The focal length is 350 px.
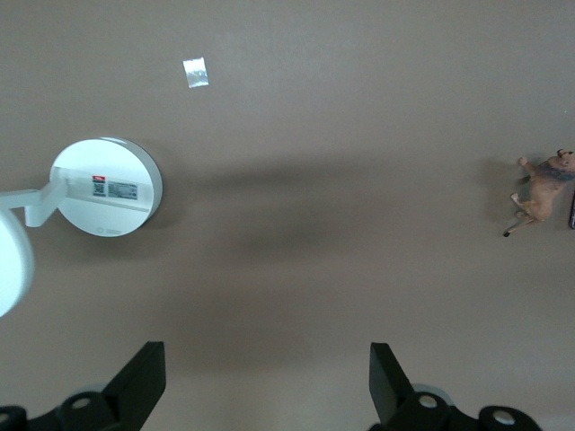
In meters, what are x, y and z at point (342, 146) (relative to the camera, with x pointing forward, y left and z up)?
(0.443, -0.067, 0.092)

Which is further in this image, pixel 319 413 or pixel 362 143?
pixel 319 413

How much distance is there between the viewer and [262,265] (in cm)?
48.3

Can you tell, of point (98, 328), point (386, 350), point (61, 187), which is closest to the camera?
point (386, 350)

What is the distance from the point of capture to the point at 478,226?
1.601ft

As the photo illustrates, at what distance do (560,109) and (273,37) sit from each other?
37.7 centimetres

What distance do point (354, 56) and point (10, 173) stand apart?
0.443 m

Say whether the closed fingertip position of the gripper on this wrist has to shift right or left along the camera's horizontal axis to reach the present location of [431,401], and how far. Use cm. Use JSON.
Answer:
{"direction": "right", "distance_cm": 5.2}

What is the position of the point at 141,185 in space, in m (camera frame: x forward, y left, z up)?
(0.410, 0.176, 0.040)

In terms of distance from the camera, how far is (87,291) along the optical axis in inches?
18.83

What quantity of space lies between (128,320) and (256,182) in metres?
0.272

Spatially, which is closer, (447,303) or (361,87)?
(361,87)

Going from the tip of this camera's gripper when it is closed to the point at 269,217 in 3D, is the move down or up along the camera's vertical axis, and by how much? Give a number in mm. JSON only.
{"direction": "up", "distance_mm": 64}

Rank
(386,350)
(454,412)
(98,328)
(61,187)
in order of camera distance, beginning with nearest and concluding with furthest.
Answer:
(454,412) → (386,350) → (61,187) → (98,328)

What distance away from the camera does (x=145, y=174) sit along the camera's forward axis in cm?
40.2

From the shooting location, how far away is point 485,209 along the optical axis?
1.577 feet

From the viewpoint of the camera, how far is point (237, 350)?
522 millimetres

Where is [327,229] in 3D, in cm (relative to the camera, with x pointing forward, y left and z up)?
(47.4, -5.0, -1.4)

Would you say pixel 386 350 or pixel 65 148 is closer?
pixel 386 350

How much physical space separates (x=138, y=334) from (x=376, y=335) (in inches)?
13.91

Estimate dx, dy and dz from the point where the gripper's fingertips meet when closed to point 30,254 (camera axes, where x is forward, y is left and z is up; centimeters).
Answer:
(7.2, 16.7, 3.8)

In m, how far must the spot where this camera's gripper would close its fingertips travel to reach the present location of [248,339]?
0.375

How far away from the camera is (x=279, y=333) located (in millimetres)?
517

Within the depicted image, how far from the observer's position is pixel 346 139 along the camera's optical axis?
440 mm

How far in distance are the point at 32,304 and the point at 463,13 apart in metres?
0.670

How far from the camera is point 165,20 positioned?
387mm

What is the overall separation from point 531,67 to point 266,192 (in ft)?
1.198
